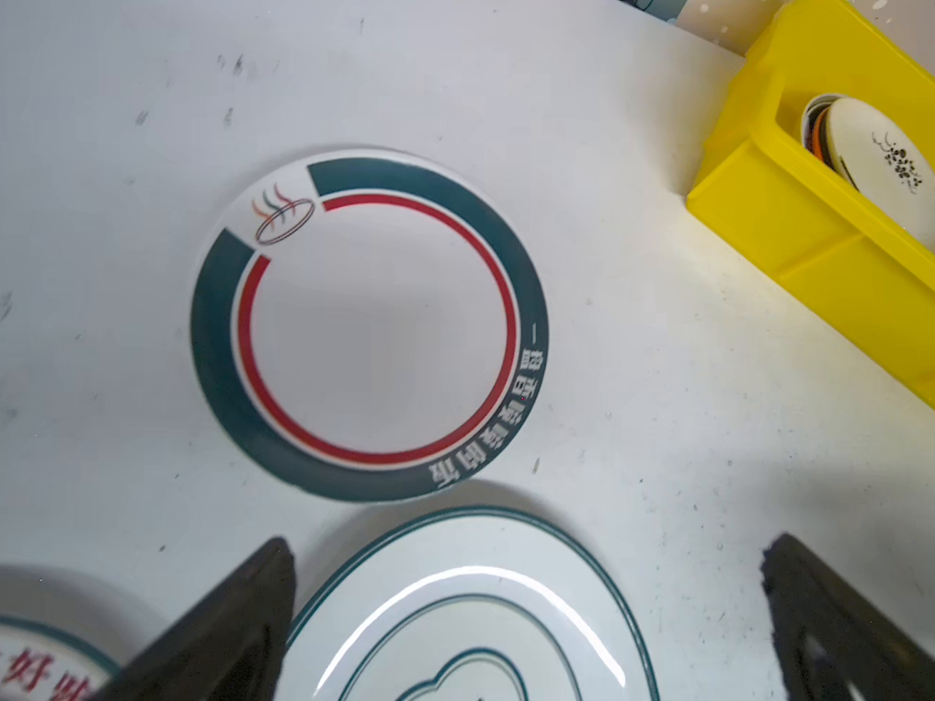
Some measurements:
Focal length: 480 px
If each half of the frame held a separate inventory, which half's inventory, right or left, would be missing the yellow plastic bin @ [883, 282]?
=> left
Which half of the photo should I crop off to remove the yellow plastic bin @ [883, 282], left or right?
=> right
